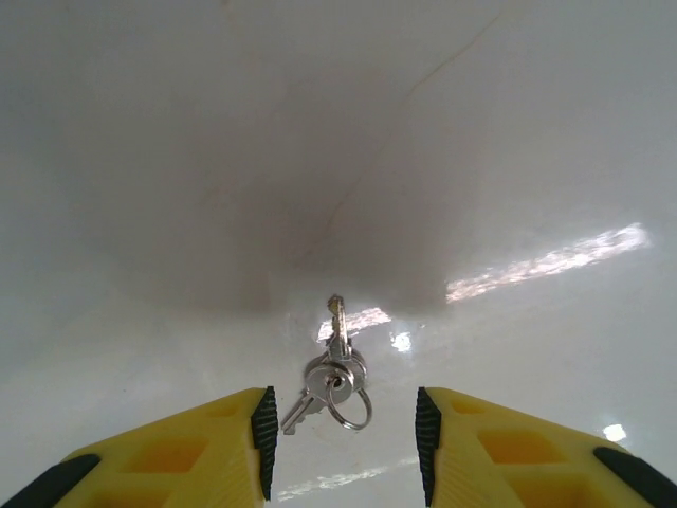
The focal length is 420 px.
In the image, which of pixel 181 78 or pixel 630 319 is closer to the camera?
pixel 181 78

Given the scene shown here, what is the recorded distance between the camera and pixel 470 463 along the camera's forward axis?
0.06 meters

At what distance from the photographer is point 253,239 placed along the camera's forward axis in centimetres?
10.8

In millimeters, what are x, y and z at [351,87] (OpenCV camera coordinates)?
(3, -38, 96)

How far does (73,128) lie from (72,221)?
0.02 m

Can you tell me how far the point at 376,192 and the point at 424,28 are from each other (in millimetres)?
38

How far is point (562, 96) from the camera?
0.10 meters

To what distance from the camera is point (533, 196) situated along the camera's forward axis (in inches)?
4.09

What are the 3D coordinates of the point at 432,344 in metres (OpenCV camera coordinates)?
(0.027, 0.026, 0.119)

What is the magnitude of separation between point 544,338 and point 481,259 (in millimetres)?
32

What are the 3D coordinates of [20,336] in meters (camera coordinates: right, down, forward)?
(-0.092, 0.024, 0.118)

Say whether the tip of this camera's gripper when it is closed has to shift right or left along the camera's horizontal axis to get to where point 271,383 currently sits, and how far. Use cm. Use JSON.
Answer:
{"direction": "left", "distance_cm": 2.2}

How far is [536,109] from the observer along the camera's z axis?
0.318 ft

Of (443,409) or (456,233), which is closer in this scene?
(443,409)

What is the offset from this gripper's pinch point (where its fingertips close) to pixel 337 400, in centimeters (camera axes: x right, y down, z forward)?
(-0.2, 0.9, 3.2)

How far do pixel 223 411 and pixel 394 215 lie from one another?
0.06 m

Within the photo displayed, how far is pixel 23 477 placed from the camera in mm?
137

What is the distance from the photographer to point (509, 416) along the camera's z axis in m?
0.07

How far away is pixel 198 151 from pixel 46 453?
113mm

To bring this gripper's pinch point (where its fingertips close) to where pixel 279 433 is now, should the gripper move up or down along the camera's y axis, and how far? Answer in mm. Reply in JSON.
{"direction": "down", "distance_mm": 21}

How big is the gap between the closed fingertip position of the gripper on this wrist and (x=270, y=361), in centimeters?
3.5

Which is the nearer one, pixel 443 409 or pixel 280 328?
pixel 443 409

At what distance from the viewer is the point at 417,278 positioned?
112 mm

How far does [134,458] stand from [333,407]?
0.07m

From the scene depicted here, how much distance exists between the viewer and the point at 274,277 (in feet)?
0.37
